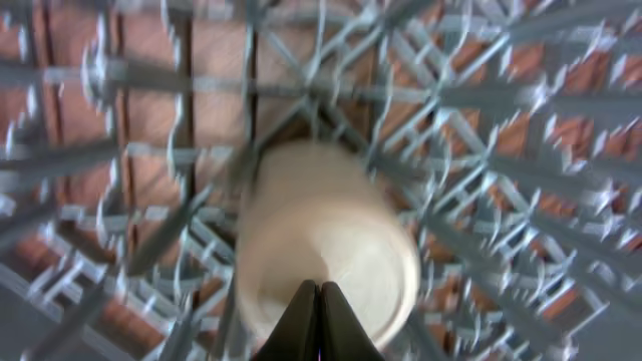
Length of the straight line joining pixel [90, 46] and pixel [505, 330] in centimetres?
32.3
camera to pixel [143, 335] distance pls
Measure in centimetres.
21.8
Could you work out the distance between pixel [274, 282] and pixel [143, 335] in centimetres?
17.9
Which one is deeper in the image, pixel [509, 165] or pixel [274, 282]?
pixel [509, 165]
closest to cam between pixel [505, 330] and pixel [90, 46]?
pixel [90, 46]
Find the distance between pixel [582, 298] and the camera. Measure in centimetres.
24.3
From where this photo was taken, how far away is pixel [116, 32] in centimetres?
17.7
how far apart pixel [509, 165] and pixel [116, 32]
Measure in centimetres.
23.0
